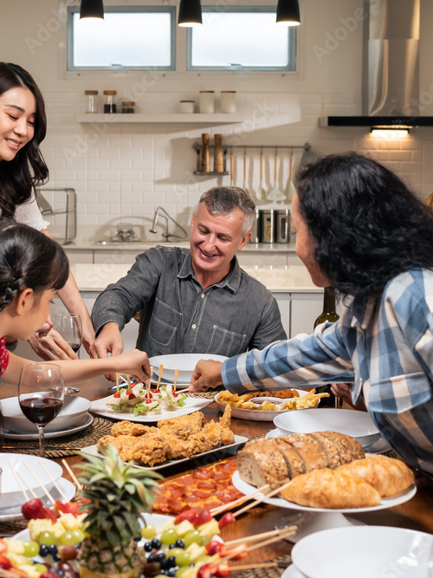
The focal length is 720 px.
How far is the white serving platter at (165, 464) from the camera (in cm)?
145.2
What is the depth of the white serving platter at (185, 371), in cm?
231.0
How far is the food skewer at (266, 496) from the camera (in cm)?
110.9
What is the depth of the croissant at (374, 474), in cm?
114.4
